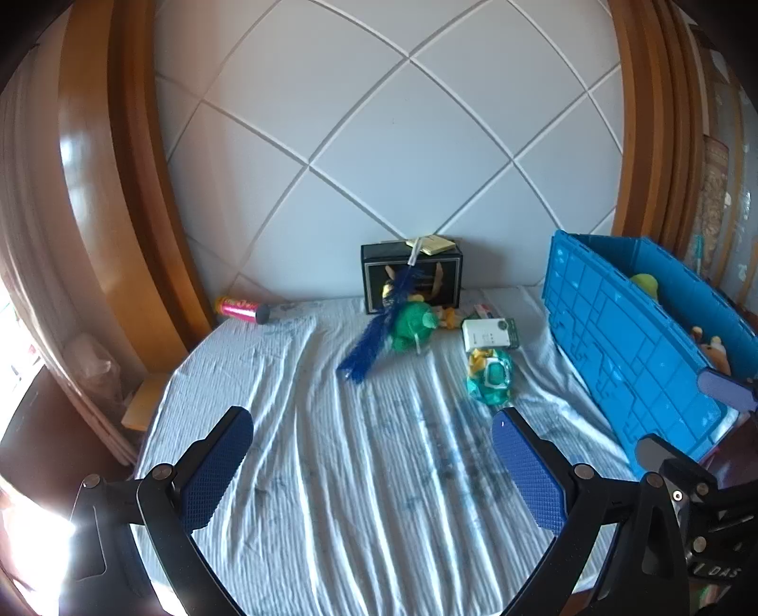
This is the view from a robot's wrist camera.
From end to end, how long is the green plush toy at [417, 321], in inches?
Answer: 5.1 inches
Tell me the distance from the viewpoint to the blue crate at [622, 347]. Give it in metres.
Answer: 0.394 metres
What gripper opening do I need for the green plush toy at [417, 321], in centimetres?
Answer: 9.0 centimetres
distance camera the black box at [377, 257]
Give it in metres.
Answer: 0.775 metres
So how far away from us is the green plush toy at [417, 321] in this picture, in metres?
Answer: 0.698 metres
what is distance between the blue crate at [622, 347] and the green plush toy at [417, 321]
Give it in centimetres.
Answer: 46.9 centimetres
